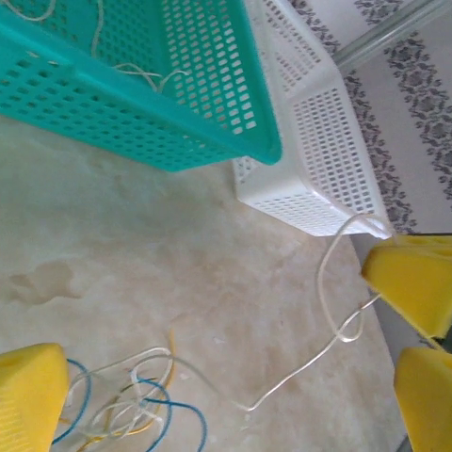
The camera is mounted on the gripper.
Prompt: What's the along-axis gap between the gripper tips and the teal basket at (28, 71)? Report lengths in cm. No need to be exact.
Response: 14 cm

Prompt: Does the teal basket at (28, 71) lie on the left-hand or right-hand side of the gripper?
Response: Left

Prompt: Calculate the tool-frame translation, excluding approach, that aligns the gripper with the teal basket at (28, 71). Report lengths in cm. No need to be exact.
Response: Left by 11 cm; up by 6 cm

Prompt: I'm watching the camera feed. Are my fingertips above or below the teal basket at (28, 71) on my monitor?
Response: Below

